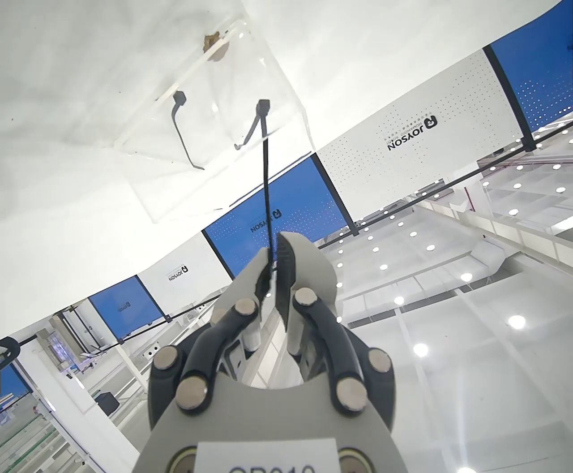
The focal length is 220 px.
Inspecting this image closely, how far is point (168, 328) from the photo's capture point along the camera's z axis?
6.25 meters

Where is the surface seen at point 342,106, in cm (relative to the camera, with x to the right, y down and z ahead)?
(8.0, -15.9, 25.1)

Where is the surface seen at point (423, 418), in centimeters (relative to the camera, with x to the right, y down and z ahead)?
(255.5, 302.6, 356.0)

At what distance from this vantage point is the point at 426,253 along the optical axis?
20.315 feet

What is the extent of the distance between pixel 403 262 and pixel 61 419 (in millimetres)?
8098

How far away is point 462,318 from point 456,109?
4.67 metres

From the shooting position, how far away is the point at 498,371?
11.064ft

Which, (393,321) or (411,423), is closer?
(411,423)

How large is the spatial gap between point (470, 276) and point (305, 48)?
271.18 inches

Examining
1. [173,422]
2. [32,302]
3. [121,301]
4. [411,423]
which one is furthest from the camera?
[411,423]

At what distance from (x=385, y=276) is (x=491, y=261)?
2538 mm

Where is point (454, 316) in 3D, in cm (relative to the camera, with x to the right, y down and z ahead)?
(379.8, 161.4, 444.7)

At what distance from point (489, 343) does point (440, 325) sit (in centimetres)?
86.4

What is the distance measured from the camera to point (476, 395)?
3.34m

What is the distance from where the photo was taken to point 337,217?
74.56 inches

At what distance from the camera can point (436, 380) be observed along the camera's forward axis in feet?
12.59

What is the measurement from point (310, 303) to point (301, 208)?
6.368 ft

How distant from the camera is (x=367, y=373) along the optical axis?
69mm

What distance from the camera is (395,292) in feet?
19.05

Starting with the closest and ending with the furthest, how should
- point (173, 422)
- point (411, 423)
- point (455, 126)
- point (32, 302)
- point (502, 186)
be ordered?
point (173, 422), point (32, 302), point (455, 126), point (411, 423), point (502, 186)

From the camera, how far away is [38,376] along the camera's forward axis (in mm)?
3156

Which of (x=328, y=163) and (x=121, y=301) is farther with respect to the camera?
(x=121, y=301)
